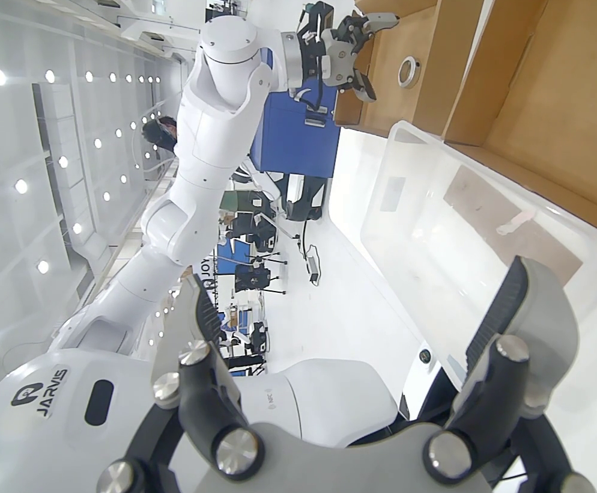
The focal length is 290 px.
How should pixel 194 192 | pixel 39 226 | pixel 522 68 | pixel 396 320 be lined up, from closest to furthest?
pixel 522 68
pixel 194 192
pixel 396 320
pixel 39 226

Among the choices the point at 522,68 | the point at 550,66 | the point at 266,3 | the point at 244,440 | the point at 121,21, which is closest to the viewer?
the point at 244,440

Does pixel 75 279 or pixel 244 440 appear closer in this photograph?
pixel 244 440

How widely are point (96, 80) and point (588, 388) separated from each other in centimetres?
728.3

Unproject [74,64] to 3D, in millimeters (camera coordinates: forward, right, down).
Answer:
(4931, -3625, -2949)

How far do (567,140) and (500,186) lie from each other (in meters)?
0.085

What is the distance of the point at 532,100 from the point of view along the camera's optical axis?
11.03 inches

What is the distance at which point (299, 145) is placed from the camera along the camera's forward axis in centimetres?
146.8

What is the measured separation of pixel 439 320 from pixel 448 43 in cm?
37.2

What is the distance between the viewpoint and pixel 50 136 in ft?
14.983

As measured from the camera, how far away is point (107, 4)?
18.128 ft

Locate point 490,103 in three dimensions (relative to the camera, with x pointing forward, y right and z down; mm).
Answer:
(306, 223, -166)

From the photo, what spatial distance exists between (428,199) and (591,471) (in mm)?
380

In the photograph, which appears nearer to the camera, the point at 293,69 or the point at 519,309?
the point at 519,309

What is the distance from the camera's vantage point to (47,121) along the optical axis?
4.475m

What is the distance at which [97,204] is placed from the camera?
5.762 m

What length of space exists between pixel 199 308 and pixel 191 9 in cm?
768.8

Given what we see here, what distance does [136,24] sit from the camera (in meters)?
5.875

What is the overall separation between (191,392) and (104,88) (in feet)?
24.141

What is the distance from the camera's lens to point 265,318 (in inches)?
174.26

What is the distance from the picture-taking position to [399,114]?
1.712 feet

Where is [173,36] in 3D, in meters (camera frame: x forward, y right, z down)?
(6.044, -2.475, -4.220)

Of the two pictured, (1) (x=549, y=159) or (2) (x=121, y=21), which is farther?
(2) (x=121, y=21)
